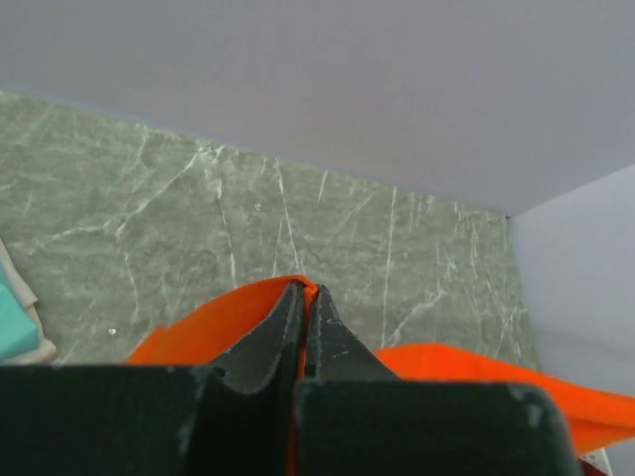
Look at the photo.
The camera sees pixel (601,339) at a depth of 78cm.
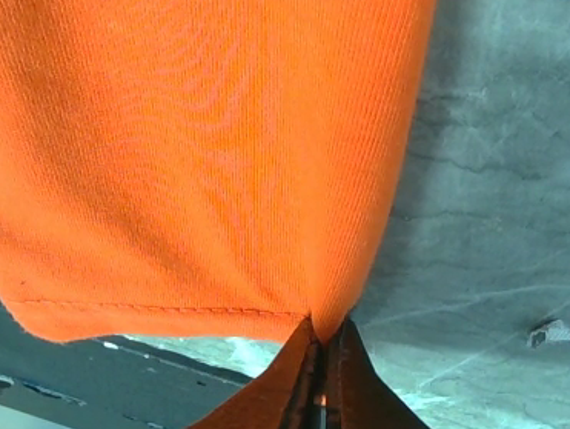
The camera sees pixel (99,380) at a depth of 24cm.
